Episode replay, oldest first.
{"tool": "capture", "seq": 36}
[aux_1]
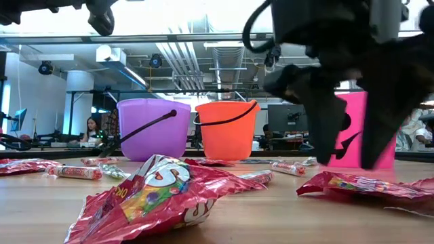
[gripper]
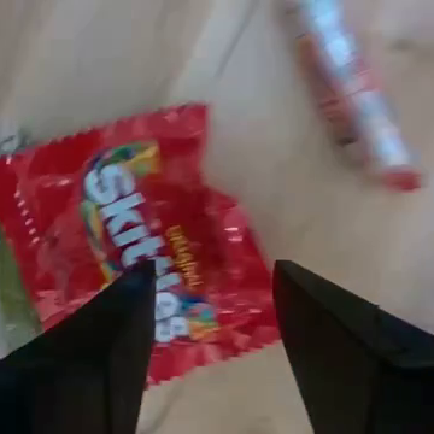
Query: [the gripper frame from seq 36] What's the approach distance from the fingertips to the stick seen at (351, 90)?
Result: 2.8 cm
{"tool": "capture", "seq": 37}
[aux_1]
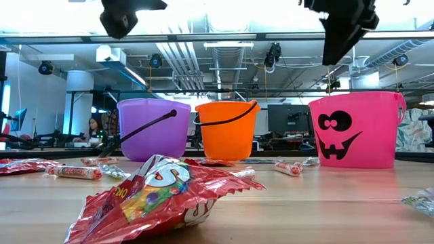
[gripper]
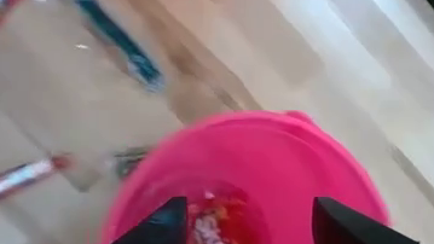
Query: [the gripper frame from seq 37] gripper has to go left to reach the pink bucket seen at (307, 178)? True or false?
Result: false
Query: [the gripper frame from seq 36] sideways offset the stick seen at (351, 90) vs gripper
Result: right: 3.9 cm
